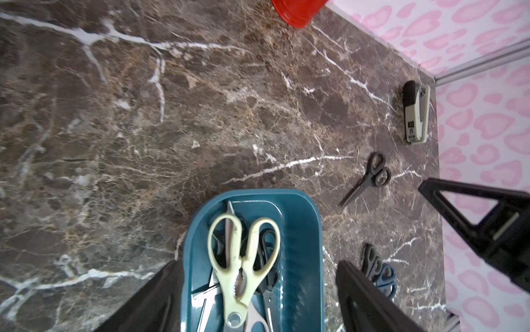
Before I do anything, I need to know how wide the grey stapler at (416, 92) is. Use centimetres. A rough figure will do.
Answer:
~6 cm
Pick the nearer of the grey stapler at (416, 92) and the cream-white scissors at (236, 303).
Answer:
the cream-white scissors
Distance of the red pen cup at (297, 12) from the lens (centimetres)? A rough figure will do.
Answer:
~30 cm
